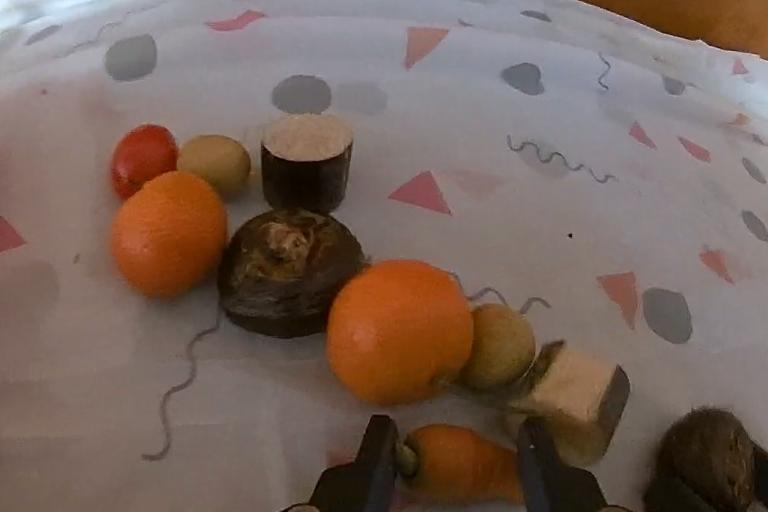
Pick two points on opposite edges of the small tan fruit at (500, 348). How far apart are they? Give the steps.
Real size: about 2.6 cm
Opposite edges: (492, 392), (509, 307)
Size in the image = sqrt((509 - 492)^2 + (392 - 307)^2) = 87 px
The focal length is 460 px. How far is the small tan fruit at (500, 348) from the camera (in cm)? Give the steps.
Depth = focal length * real size / size in the image = 460 * 2.6 / 87 = 13.7 cm
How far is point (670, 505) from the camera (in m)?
0.128
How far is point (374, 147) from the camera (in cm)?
19.5
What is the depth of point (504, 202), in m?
0.200
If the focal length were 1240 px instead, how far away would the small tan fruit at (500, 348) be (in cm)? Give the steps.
Depth = focal length * real size / size in the image = 1240 * 2.6 / 87 = 37.1 cm
